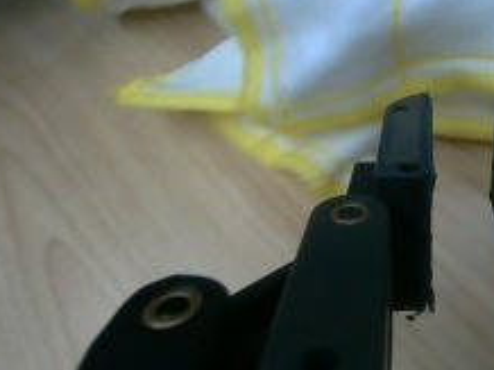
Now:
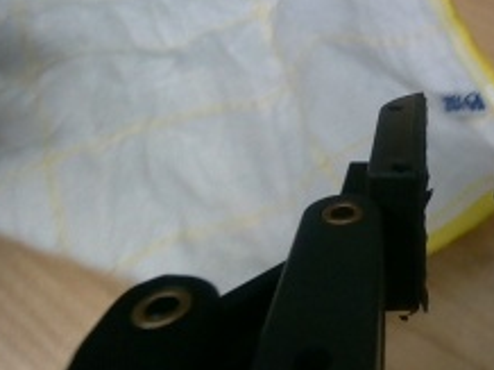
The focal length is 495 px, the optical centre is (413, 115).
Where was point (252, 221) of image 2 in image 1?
out of view
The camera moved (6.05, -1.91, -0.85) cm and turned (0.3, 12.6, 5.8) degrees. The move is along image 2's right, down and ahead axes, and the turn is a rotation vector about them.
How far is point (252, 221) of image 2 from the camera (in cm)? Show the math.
In image 1: out of view, so can't triangulate
Estimated depth ≈ 16.2 cm
